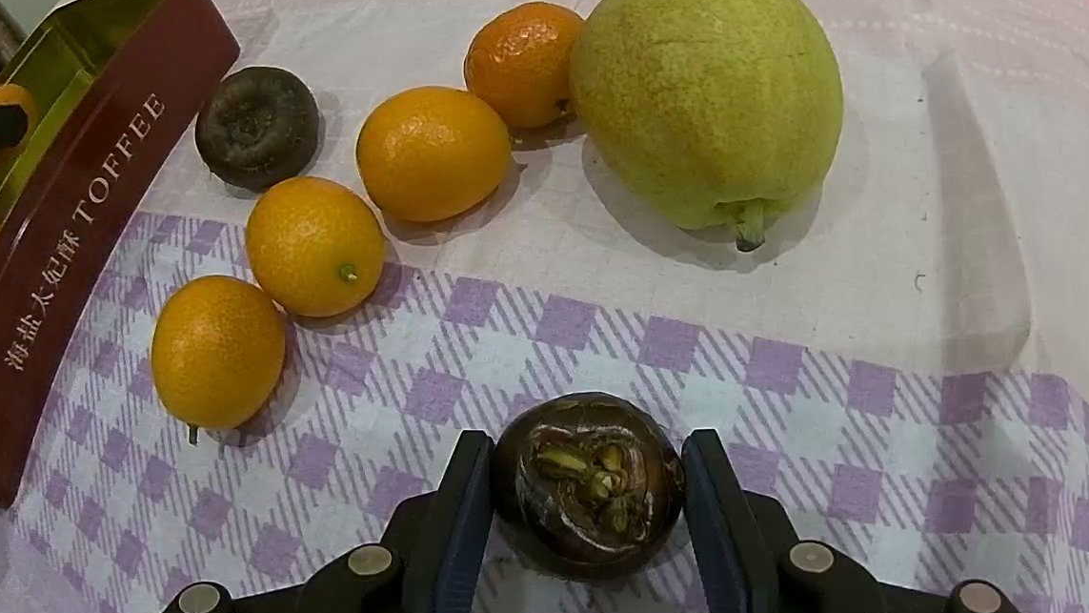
Prompt: In the camera image, which one lacks the other on its left side: the large pale yellow fruit near (703,79) or the orange near (433,148)?
Options: the orange | the large pale yellow fruit
Response: the orange

Prompt: Numbering the items starting from the image's right edge, which gets number 1, the orange near (433,148) or the large pale yellow fruit near (703,79)?
Options: the large pale yellow fruit | the orange
Response: the large pale yellow fruit

